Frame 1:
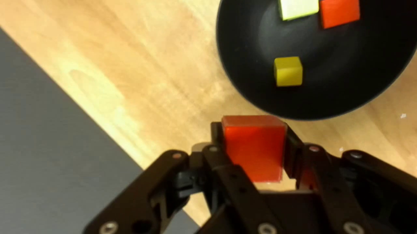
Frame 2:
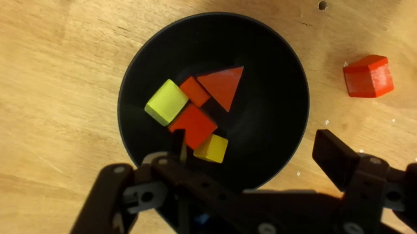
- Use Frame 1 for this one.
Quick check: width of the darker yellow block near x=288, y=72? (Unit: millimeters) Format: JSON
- {"value_mm": 30}
